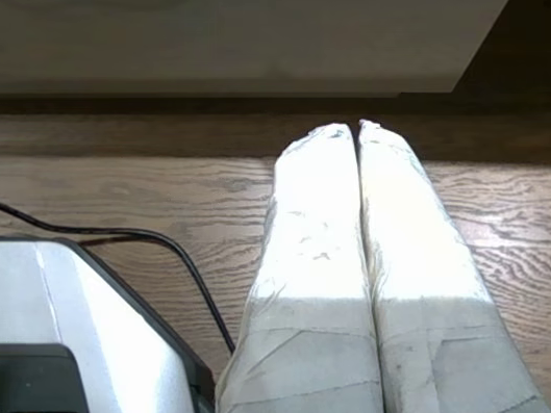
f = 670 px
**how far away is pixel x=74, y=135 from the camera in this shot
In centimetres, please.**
Pixel x=74, y=135 sits about 88.3 centimetres away.

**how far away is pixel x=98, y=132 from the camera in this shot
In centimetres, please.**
Pixel x=98, y=132 sits about 88.2 centimetres away.

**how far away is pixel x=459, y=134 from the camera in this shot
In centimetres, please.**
Pixel x=459, y=134 sits about 85.5 centimetres away.

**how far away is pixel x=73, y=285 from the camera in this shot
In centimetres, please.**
Pixel x=73, y=285 sits about 59.4 centimetres away.

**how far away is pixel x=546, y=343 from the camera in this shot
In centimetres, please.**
Pixel x=546, y=343 sits about 80.2 centimetres away.

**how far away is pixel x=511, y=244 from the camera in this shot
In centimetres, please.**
Pixel x=511, y=244 sits about 82.5 centimetres away.

